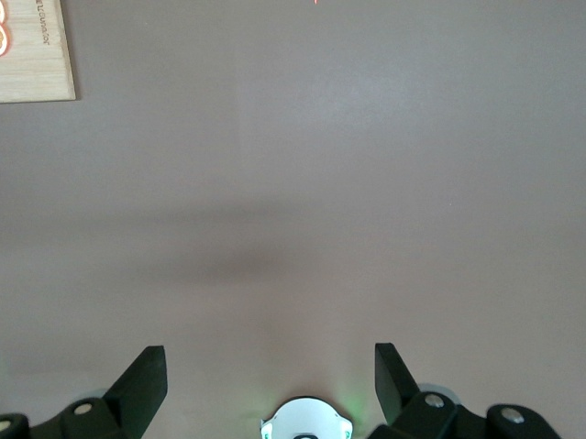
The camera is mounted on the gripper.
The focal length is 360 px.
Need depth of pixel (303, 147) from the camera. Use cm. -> 61.9 centimeters.
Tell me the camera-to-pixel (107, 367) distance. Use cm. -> 72.4 centimeters.
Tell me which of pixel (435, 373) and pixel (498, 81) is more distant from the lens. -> Pixel (435, 373).
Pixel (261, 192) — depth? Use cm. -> 63.8 centimeters.
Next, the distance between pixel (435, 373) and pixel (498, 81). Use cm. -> 55.7 centimeters.
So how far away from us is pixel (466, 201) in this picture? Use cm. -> 63.0 centimeters.
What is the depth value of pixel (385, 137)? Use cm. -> 61.1 centimeters.
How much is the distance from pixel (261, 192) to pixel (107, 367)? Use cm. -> 48.7 centimeters.
